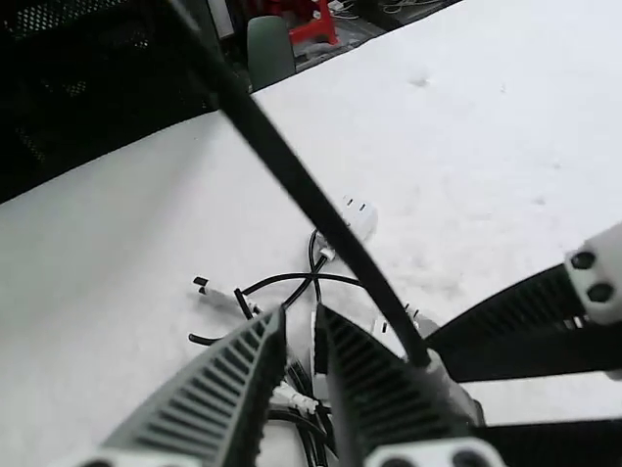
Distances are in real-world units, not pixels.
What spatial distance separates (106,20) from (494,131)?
0.372m

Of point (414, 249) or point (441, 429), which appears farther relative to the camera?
point (414, 249)

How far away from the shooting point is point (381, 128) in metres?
0.444

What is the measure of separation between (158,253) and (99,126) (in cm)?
17.5

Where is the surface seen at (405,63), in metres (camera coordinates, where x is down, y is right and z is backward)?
(-0.197, 0.109, -0.513)

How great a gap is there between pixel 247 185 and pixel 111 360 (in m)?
0.190

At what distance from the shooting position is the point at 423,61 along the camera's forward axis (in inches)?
20.06

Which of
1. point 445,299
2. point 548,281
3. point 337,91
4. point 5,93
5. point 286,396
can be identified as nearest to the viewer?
point 548,281

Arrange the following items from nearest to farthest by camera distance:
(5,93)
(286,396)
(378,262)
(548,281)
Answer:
(548,281)
(286,396)
(378,262)
(5,93)

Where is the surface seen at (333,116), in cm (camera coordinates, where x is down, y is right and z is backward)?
(-12.5, 2.4, -47.0)

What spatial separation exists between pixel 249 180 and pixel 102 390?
0.217 m

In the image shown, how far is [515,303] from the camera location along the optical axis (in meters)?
0.132

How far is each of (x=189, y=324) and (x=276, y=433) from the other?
10.8 centimetres

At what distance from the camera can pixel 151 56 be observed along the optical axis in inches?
17.50

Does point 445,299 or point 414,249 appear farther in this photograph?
point 414,249

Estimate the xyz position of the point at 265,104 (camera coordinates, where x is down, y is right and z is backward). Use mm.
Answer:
(-148, -51, -506)

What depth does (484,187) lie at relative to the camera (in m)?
0.369

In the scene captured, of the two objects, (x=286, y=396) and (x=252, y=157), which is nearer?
(x=286, y=396)

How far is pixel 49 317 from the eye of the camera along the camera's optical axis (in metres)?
0.357

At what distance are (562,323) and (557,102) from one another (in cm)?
37.4

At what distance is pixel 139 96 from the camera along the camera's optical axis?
1.522ft

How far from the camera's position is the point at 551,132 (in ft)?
1.307

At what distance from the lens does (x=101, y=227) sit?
1.371ft
